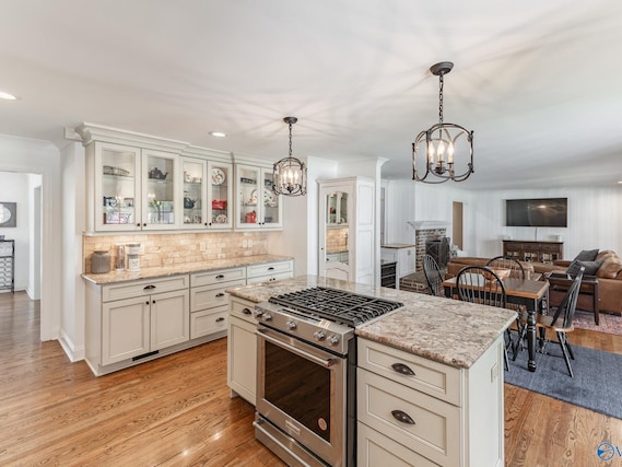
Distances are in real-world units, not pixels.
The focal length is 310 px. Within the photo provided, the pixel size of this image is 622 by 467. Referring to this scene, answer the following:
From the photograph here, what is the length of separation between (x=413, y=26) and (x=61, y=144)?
398cm

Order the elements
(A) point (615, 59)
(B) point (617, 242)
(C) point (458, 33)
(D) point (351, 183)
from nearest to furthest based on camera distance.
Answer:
(C) point (458, 33) < (A) point (615, 59) < (D) point (351, 183) < (B) point (617, 242)

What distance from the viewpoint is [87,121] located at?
9.48ft

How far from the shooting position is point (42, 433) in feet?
7.33

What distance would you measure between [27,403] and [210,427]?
161 centimetres

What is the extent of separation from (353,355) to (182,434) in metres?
1.48

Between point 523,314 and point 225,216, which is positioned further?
point 225,216

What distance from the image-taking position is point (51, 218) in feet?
12.5

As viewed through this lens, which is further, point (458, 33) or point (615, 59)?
point (615, 59)

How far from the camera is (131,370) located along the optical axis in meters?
3.16

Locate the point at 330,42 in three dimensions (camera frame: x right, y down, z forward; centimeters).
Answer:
(10, -98, 160)

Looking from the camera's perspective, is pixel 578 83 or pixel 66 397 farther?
pixel 66 397

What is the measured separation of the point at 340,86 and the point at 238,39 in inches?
31.1

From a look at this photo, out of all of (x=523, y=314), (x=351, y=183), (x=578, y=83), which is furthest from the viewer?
(x=351, y=183)

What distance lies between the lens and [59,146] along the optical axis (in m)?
3.69

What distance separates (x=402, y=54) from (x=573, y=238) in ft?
32.0

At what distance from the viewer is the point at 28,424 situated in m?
2.32

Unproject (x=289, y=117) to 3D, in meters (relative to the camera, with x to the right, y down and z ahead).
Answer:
(-0.19, -1.02, 2.77)

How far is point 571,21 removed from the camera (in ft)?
4.70

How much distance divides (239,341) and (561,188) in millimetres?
10001

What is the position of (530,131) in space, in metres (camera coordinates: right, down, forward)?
(2.32, -1.07, 3.29)

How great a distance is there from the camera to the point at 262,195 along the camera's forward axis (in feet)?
15.1

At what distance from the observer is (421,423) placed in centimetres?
140
